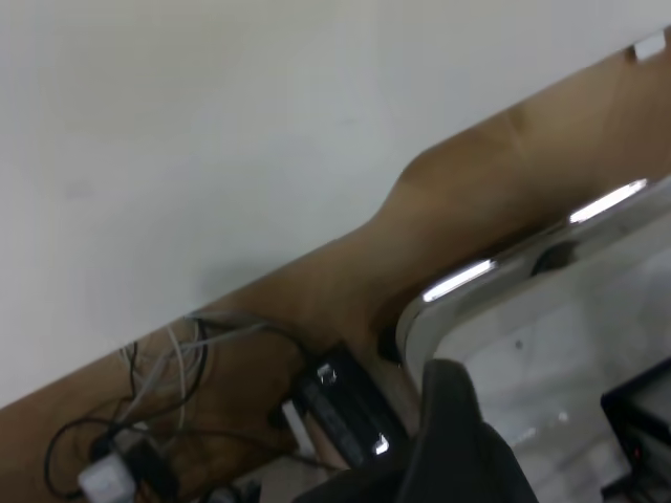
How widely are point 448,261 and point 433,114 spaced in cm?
9.9

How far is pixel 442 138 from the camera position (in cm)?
42.3

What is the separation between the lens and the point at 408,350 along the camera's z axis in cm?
40.8

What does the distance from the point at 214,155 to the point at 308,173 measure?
0.062 m

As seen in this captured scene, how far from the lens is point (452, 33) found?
0.418 m

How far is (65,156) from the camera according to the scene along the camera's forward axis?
1.347ft

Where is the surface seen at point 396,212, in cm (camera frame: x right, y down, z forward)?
(3.7, -3.2, 43.5)

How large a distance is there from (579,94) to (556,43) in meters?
0.043

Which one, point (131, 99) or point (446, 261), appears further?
point (446, 261)

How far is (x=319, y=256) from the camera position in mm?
428

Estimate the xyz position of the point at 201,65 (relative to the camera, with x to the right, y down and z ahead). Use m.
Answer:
(-0.089, -0.123, 0.411)

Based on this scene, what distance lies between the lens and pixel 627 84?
17.53 inches

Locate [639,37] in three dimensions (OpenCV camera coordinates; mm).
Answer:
(193, -145, 422)

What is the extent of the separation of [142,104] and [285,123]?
9.1 cm

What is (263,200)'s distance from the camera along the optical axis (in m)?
0.420

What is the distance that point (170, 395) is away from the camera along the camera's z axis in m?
0.436

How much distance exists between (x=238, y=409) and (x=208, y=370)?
34 millimetres

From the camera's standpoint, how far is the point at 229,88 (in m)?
0.413

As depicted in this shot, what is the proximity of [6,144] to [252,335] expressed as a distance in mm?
197
